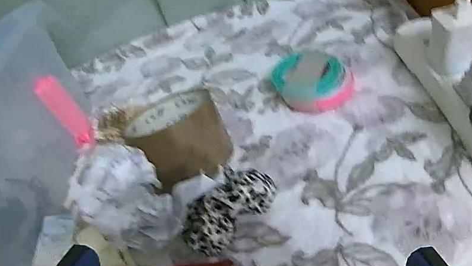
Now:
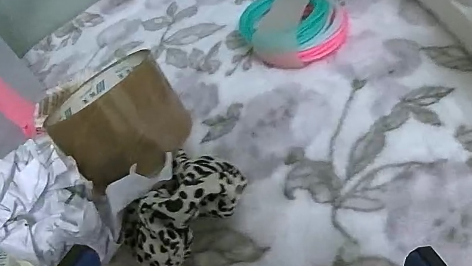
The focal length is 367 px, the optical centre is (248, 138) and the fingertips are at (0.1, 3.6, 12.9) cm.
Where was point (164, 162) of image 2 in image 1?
[217, 171]
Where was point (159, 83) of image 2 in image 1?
[214, 115]
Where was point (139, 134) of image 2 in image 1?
[196, 151]
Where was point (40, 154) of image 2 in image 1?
[133, 156]
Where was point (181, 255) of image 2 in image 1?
[229, 238]
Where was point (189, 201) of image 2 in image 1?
[245, 196]
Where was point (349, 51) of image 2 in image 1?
[353, 103]
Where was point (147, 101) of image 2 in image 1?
[206, 127]
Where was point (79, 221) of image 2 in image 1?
[158, 208]
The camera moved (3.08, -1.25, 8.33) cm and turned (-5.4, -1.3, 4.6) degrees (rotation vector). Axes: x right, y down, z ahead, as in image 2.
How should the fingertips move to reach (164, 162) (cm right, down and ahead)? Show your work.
Match in image 1: (217, 171)
Lens distortion: small
With the camera's turn undone = (217, 171) rotated by (5.4, 1.3, -4.6) degrees = (227, 138)
Parallax in x = 227 - 164 = 63 px
Pixels from centre = 227 - 248 = -21 px
Depth = (focal length * move right - pixels from centre * move ahead) / parallax = (367 * 3.08 - (-21) * 8.33) / 63 = (1130.36 - (-174.93)) / 63 = 1305.29 / 63 = 20.7 cm
Right of the camera = (x - centre x) * depth / focal length = (164 - 248) * 20.7 / 367 = -4.7 cm
Down from the camera = (y - centre y) * depth / focal length = (162 - 138) * 20.7 / 367 = 1.4 cm
Offset = (right, down, depth) - fingertips = (-4.7, 1.4, 20.7) - (0.1, 3.6, 12.9) = (-4.8, -2.2, 7.8) cm
Would the fingertips close on that exact spot? no
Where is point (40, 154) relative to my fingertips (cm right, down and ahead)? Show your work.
Match in image 1: (133, 156)
Lens distortion: too large to triangulate
Estimated depth ≈ 16.3 cm
Right of the camera ≈ -10.4 cm
Down from the camera ≈ 0.8 cm
Offset = (right, down, depth) - fingertips = (-10.4, 0.8, 16.3) - (0.1, 3.6, 12.9) = (-10.5, -2.8, 3.4) cm
Would the fingertips close on that exact spot? no
